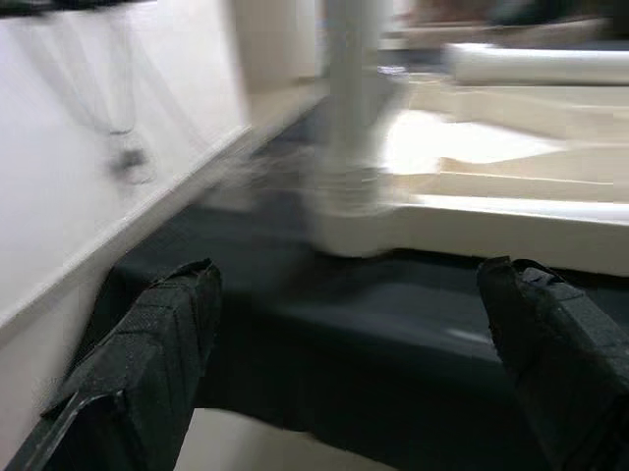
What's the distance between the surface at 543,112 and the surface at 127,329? around 37.1cm
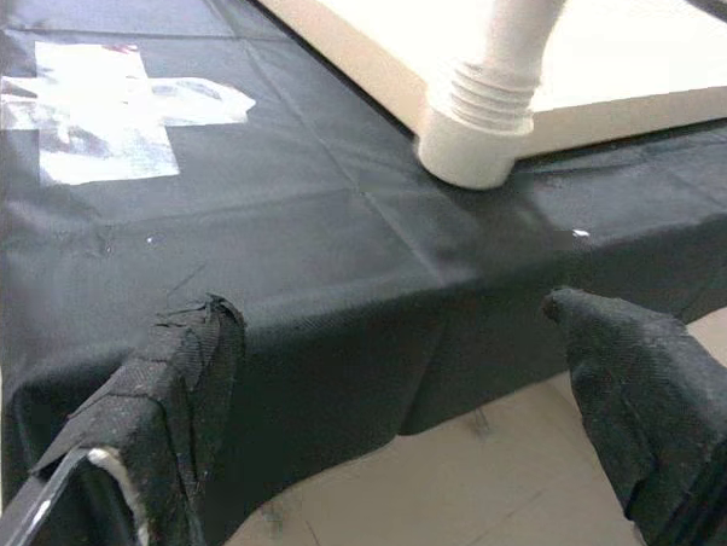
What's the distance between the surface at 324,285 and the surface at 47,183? around 12.6cm
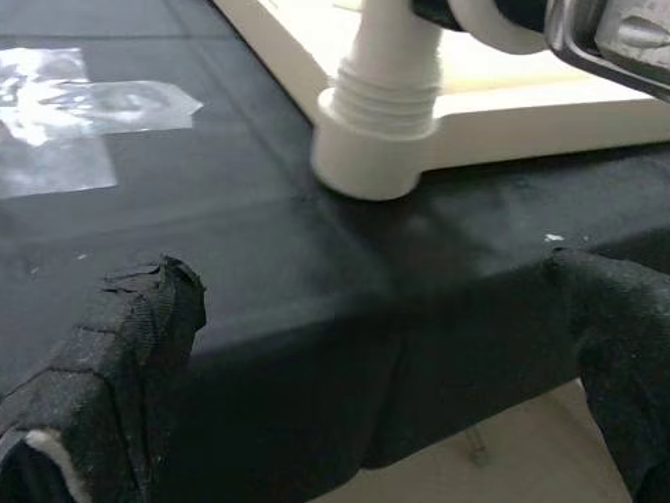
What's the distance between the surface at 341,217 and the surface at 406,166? around 3.7cm
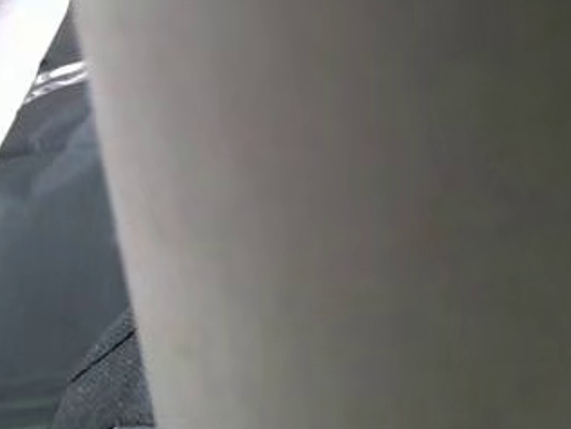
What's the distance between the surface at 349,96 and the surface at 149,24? around 1.4cm
